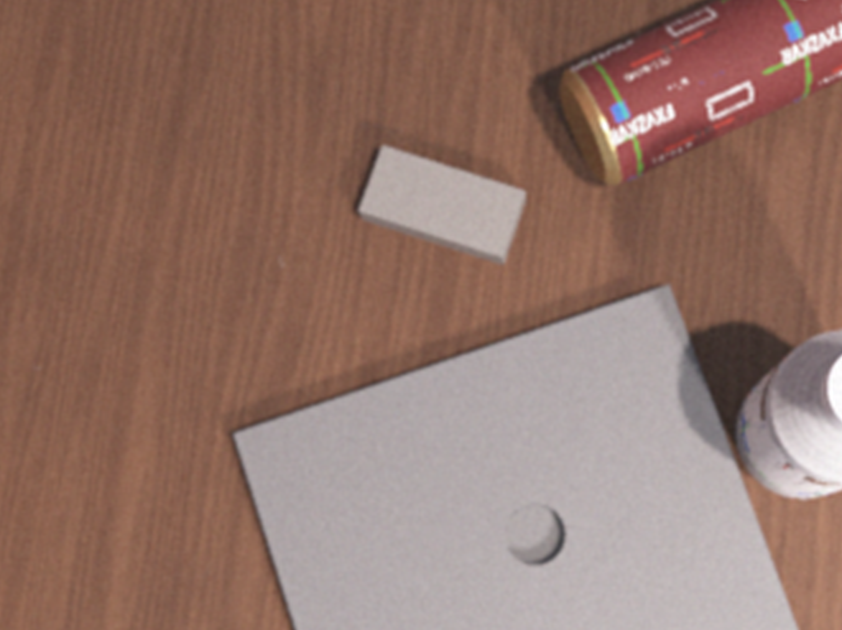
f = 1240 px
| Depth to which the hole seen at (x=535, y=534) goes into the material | 0.008 meters |
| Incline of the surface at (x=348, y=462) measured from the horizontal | 0° |
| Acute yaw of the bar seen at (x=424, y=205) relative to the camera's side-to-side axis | 19° |
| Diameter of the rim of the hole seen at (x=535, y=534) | 0.026 meters |
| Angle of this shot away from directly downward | 14° |
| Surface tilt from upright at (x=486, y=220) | 90° |
